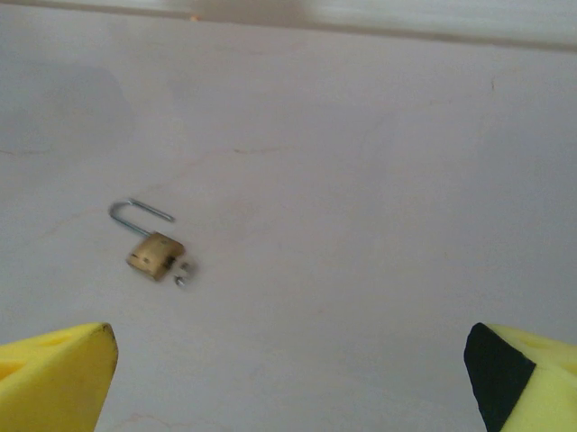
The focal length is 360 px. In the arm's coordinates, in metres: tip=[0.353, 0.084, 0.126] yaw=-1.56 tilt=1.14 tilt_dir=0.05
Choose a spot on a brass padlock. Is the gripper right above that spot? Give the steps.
Brass padlock: at (155, 256)
Where the gripper would land: (305, 417)
Offset right in the picture ≈ -0.099 m
Offset up in the picture ≈ 0.093 m
Picture right, in the arm's axes = (cos(yaw), sin(yaw)) = (cos(-1.56), sin(-1.56)) = (0.011, -1.000)
Picture up, in the arm's axes = (-sin(yaw), cos(yaw)) = (1.000, 0.011)
Move = offset right × picture right + offset up × picture up = -0.099 × (0.011, -1.000) + 0.093 × (1.000, 0.011) = (0.092, 0.100) m
Target = tip + move = (0.353, 0.084) + (0.092, 0.100) = (0.445, 0.184) m
Length of the move = √(0.092² + 0.100²) = 0.136 m
Lined up (within 0.02 m)? 0.136 ≥ 0.02, so no
